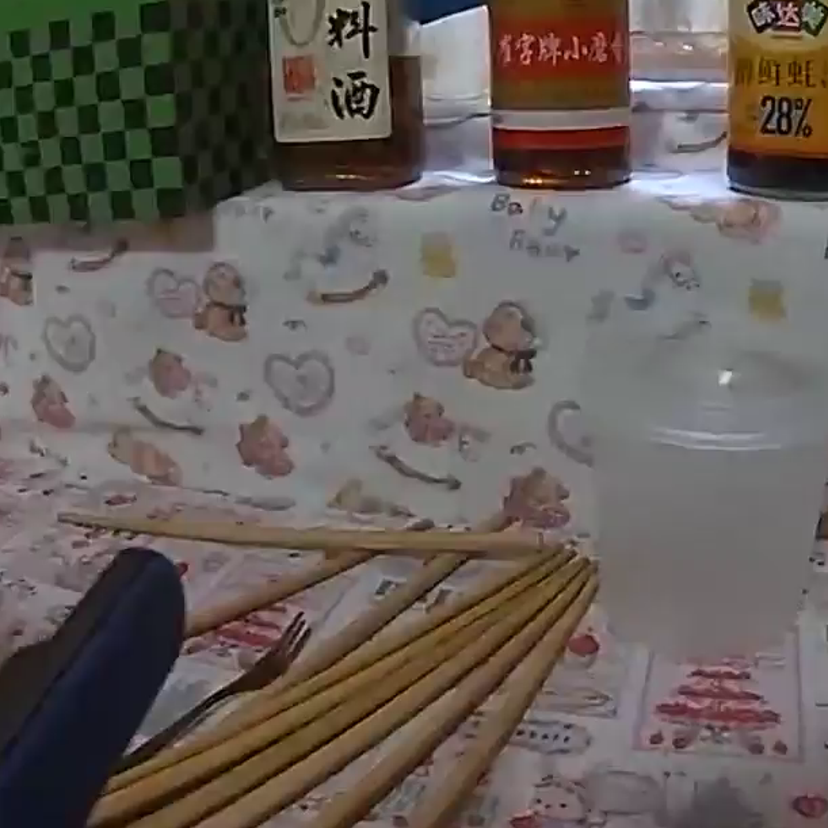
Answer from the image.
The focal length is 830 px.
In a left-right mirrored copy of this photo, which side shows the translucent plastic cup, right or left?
left
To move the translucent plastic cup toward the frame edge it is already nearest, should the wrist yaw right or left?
left
